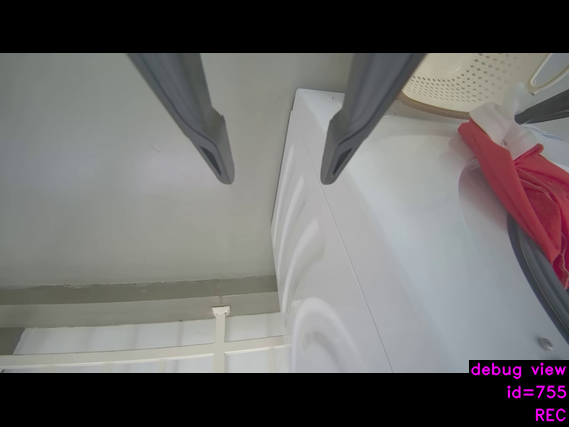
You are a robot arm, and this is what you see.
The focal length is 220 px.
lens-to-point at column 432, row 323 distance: 0.126 meters
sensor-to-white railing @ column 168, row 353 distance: 0.893 meters
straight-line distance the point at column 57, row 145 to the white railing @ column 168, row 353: 0.894 meters
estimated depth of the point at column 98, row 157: 0.495 meters
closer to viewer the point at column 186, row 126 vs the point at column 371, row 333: the point at column 186, row 126
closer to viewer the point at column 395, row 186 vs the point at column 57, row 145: the point at column 395, row 186
